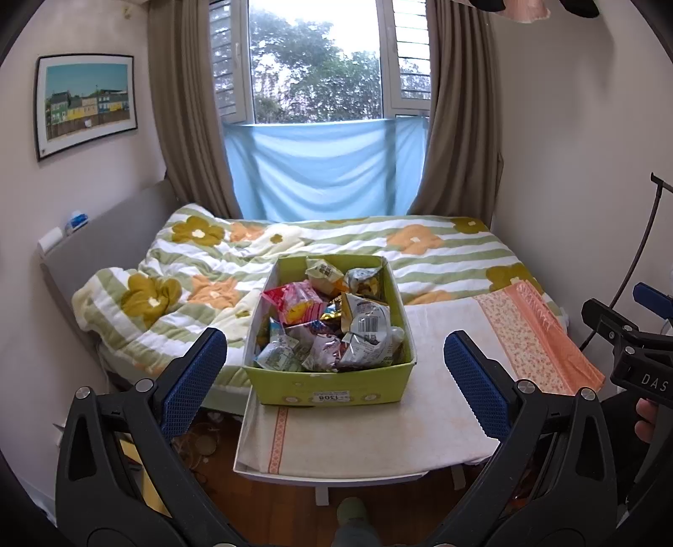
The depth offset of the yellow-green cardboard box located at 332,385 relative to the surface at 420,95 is -1.0 metres.
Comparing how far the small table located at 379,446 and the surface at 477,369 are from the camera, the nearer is the surface at 477,369.
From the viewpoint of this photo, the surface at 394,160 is 1.6 metres away.
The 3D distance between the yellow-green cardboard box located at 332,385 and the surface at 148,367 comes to 0.7 metres.
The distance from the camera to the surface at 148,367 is 0.6 metres.
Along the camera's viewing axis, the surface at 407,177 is 1.6 metres out.
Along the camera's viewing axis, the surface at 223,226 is 1.4 metres out.
